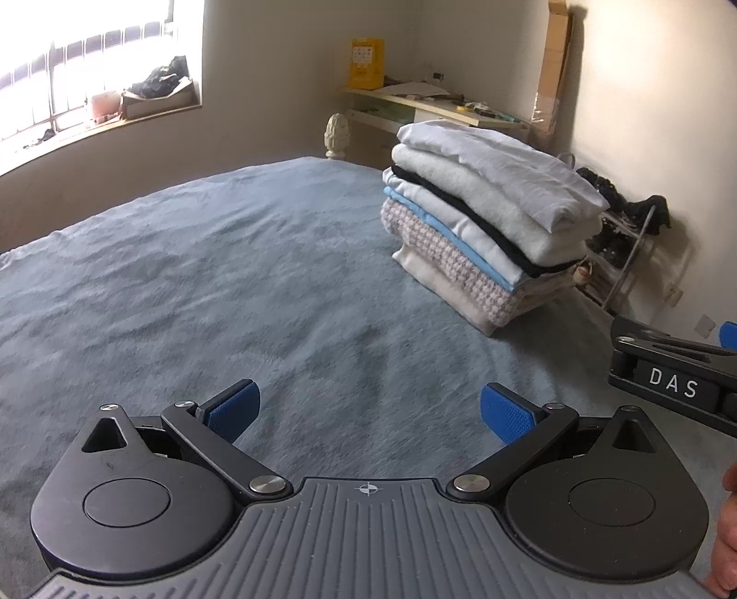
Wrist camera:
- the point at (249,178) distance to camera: 81.6 centimeters
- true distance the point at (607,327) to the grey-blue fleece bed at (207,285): 68.6 centimeters
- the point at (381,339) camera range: 44.2 centimeters
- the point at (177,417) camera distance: 8.3 centimeters
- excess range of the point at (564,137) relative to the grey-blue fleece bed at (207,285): 68.4 centimeters
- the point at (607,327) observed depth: 51.7 centimeters
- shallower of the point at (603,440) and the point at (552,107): the point at (603,440)
